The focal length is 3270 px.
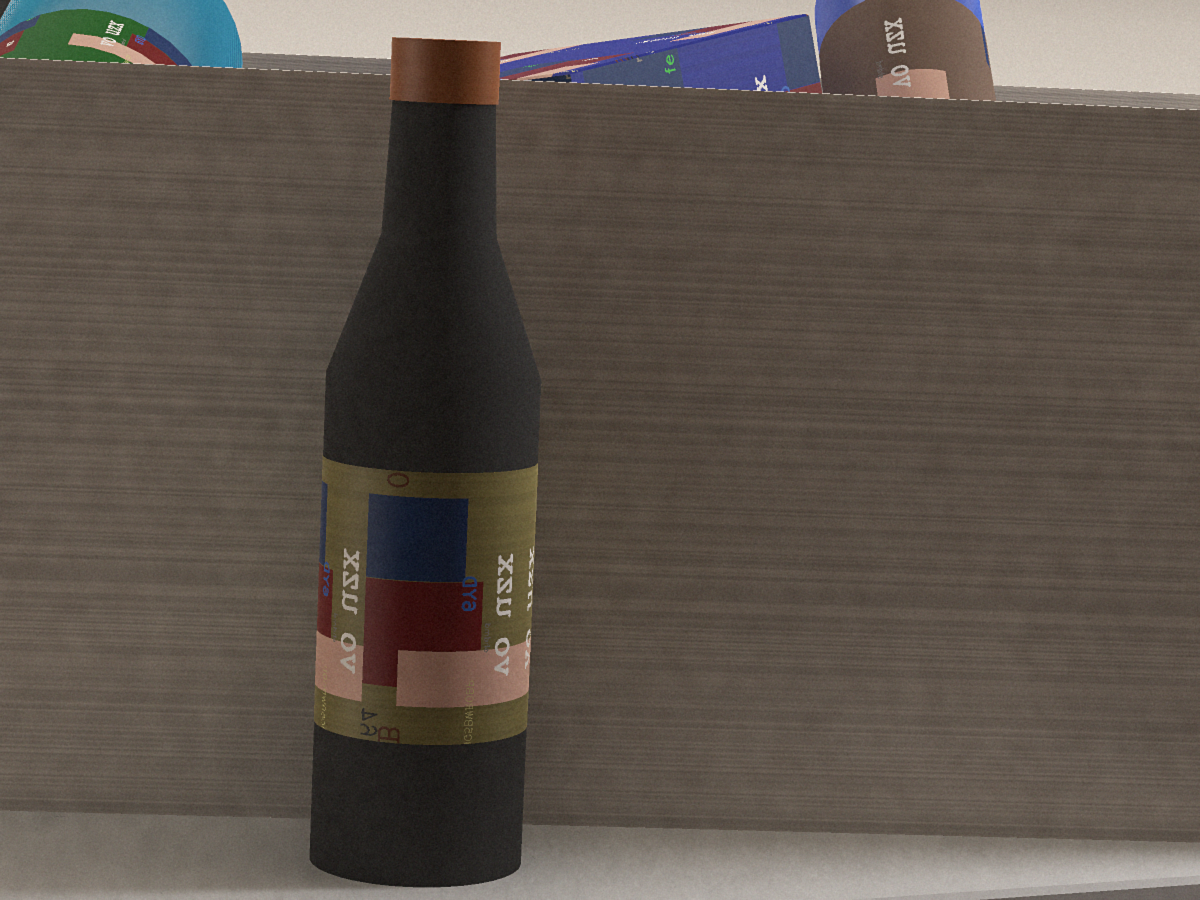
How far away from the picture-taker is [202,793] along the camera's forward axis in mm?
966

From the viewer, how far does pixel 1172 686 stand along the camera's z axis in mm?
982

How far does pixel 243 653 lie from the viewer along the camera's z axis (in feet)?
3.15

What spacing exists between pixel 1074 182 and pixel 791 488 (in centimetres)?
12.2

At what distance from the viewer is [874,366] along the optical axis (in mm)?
963

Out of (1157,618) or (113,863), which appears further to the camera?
(1157,618)

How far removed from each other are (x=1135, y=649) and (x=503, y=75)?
28.2 cm

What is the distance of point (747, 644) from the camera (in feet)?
3.19

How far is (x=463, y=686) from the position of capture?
89.3 cm

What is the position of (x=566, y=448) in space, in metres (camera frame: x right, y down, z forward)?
(-0.010, 0.000, 0.960)

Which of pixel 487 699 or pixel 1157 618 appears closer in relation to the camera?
pixel 487 699

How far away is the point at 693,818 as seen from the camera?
3.207ft

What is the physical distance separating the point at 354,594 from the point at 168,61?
0.27 meters

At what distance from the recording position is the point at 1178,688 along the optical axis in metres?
0.98

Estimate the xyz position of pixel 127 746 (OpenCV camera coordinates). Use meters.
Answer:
(-0.139, 0.087, 0.963)

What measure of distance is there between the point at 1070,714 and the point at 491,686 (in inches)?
7.50

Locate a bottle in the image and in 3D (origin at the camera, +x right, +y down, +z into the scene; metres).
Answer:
(428, 511), at (-0.046, 0.017, 0.885)
